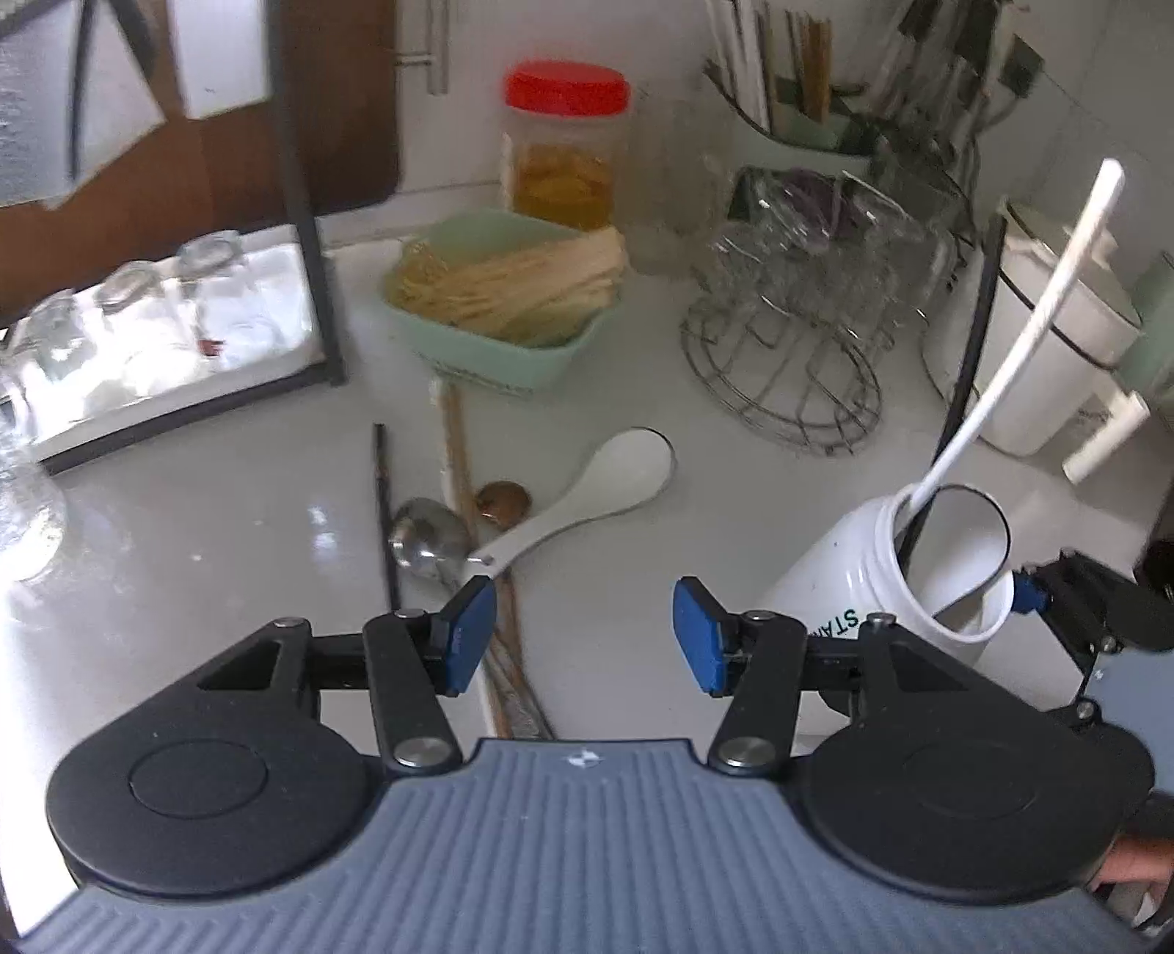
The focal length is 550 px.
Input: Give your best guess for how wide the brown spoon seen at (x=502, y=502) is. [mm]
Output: 28 millimetres, roughly.
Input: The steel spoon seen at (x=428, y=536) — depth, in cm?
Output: The depth is 28.2 centimetres.
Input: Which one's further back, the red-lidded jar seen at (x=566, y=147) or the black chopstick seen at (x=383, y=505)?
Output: The red-lidded jar, it's more distant.
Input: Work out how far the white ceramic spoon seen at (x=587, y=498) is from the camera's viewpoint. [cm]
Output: It's 30.9 centimetres away.
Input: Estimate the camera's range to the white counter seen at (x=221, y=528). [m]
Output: Roughly 0.263 metres.
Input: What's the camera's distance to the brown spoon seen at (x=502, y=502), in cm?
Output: 30.1 centimetres, roughly.
